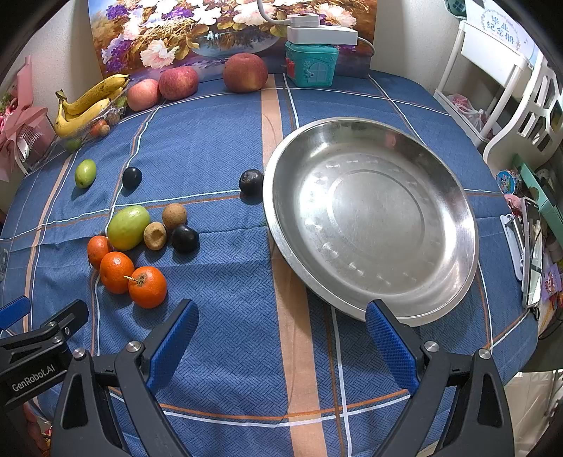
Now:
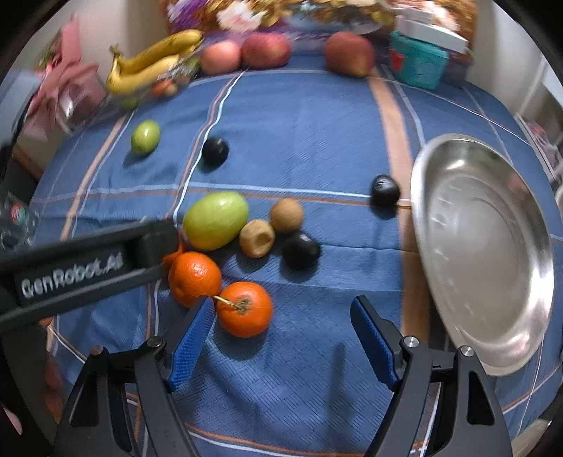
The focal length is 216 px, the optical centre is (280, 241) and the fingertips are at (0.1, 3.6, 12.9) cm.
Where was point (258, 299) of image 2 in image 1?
[152, 275]
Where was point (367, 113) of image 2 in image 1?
[249, 122]
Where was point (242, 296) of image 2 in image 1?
[141, 274]
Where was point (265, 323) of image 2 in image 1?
[161, 294]
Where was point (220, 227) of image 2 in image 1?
[128, 230]
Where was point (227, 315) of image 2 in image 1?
[132, 288]
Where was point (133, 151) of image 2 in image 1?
[77, 186]
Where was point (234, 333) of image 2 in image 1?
[141, 304]
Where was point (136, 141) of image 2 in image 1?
[78, 178]
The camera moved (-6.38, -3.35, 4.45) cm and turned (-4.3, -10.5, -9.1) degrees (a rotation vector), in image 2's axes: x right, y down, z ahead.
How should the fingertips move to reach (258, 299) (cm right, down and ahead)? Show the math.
Match in image 1: (152, 275)
Lens distortion: too large to triangulate
Estimated depth ≈ 12.3 cm
Right of the camera = (x − centre x) × depth ÷ focal length = (258 − 280) × 12.3 ÷ 216 = -1.3 cm
Down from the camera = (y − centre y) × depth ÷ focal length = (299 − 241) × 12.3 ÷ 216 = 3.3 cm
Offset = (right, down, depth) − fingertips = (-1.3, 3.3, 12.3) − (0.1, 3.6, 12.9) = (-1.4, -0.3, -0.6) cm
Would closing now pinch that exact spot? yes
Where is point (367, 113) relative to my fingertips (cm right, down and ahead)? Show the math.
Match in image 1: (249, 122)
Lens distortion: too large to triangulate
Estimated depth ≈ 19.5 cm
Right of the camera ≈ 9.6 cm
Down from the camera ≈ -14.2 cm
Offset = (right, down, depth) − fingertips = (9.6, -14.2, 19.5) − (0.1, 3.6, 12.9) = (9.5, -17.8, 6.6) cm
Would closing now pinch that exact spot? no
